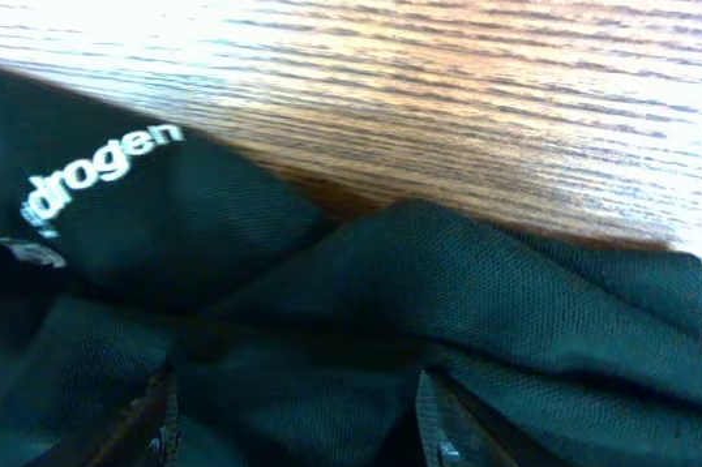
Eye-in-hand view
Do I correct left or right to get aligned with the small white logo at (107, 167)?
Left
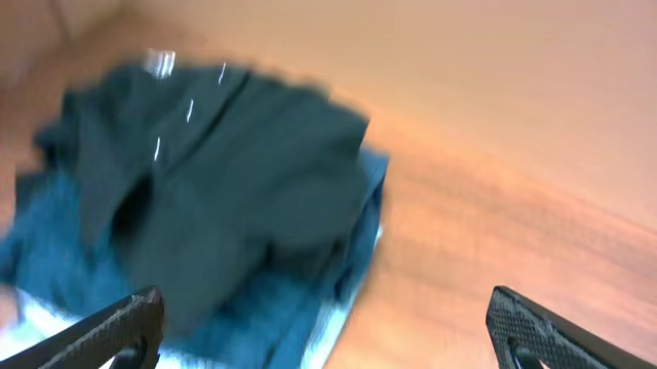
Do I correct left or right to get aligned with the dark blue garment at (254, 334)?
Left
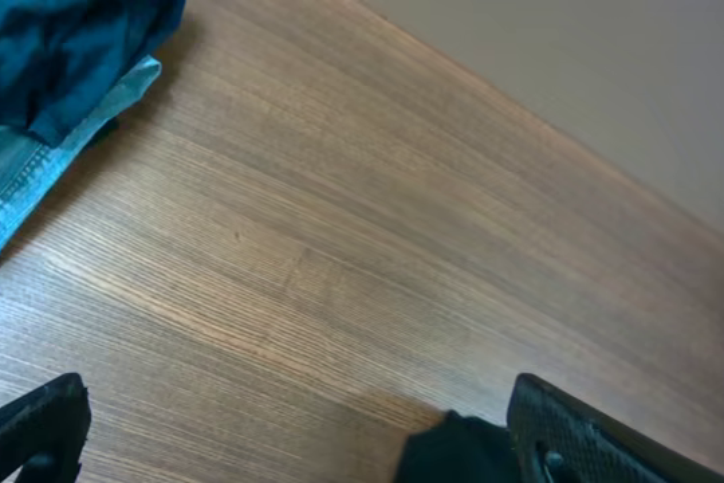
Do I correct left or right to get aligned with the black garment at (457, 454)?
Right
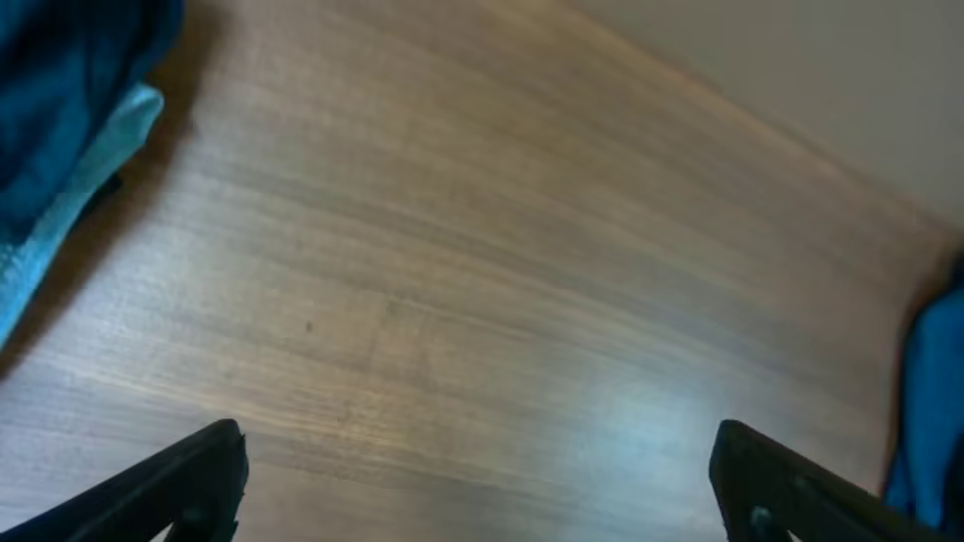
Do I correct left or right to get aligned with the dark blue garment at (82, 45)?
Left
